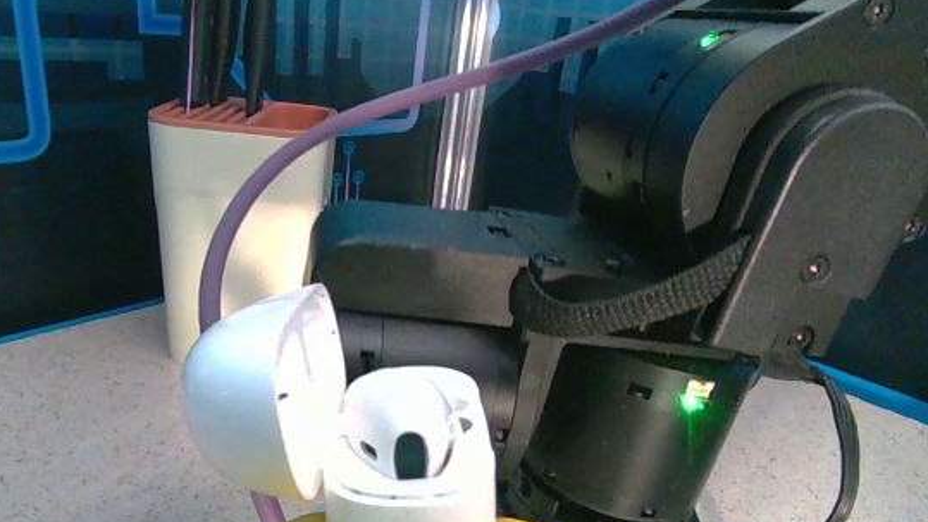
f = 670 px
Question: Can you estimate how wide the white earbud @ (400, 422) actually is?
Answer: 1.4 centimetres.

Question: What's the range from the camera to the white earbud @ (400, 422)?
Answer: 7.5 centimetres.

